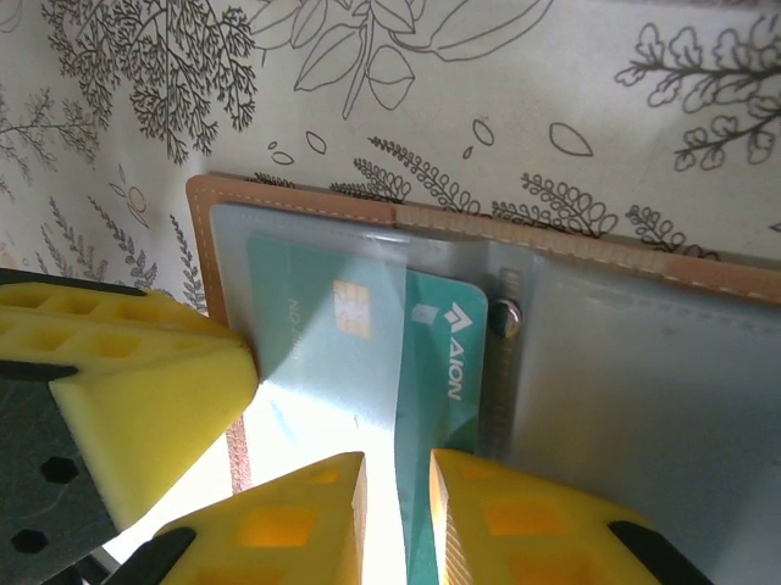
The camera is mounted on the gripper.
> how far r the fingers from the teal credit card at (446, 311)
36 mm
